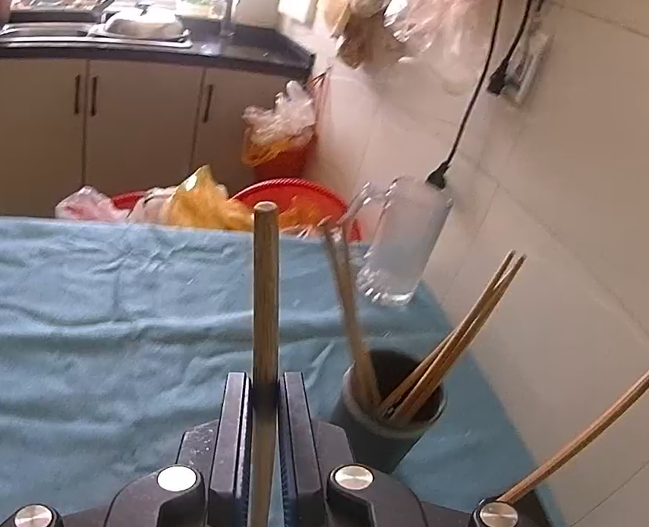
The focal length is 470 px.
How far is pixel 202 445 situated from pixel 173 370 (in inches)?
14.08

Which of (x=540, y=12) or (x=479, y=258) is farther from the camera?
(x=479, y=258)

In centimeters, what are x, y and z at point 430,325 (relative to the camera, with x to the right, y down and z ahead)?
(14.0, 8.0, 59.7)

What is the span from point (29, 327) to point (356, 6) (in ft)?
2.903

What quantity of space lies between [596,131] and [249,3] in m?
1.593

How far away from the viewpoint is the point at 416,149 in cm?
90.2

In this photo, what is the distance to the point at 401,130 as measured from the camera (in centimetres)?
94.6

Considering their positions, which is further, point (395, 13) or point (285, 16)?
point (285, 16)

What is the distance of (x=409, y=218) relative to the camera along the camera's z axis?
21.71 inches

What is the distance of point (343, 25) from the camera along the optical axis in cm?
99.6

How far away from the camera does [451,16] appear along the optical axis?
67.3 cm

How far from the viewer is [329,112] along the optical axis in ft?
4.261

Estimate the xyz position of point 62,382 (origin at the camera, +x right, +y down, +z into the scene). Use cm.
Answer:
(-23.2, 10.8, 36.0)

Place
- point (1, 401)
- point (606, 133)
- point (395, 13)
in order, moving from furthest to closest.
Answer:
point (395, 13) → point (606, 133) → point (1, 401)

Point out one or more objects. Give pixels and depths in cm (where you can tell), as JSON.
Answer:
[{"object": "dark holder", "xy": [389, 418]}, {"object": "upright chopstick", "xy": [266, 307], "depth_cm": 11.3}, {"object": "blue cloth", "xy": [42, 368], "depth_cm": 36.3}]

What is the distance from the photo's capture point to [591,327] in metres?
0.519

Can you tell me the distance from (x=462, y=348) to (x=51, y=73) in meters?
1.393

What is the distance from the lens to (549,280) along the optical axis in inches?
23.26
